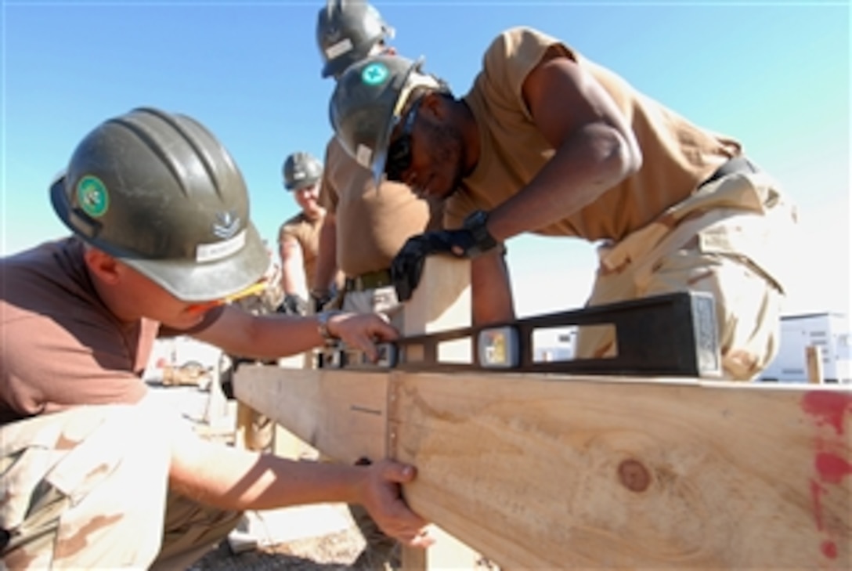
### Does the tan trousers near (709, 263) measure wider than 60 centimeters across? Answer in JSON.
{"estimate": false}

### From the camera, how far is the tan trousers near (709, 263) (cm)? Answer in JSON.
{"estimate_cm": 110.4}

